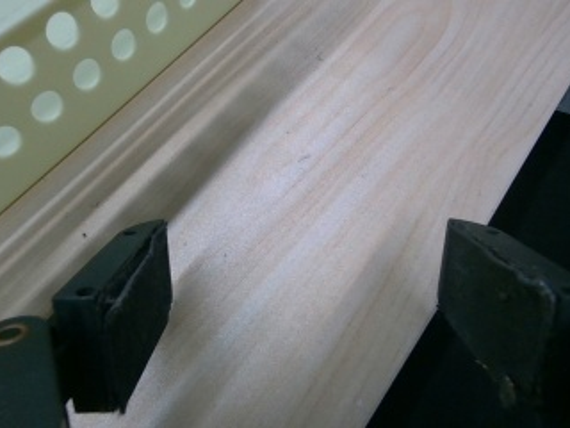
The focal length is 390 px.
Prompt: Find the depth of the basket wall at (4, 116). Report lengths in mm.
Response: 98

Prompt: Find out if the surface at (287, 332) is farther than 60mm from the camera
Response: Yes.

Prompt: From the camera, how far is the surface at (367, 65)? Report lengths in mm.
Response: 147

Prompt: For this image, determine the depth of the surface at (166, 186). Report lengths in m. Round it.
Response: 0.12

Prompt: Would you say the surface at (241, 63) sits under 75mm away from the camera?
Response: No.

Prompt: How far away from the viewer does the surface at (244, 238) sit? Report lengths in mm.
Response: 118

